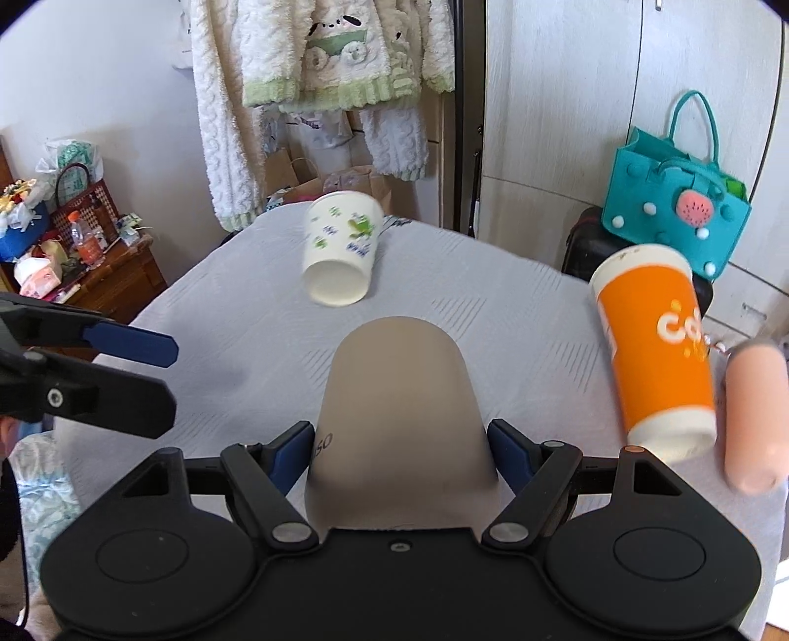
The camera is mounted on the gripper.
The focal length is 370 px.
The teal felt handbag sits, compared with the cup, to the right in the photo.
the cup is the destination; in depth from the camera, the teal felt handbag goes closer
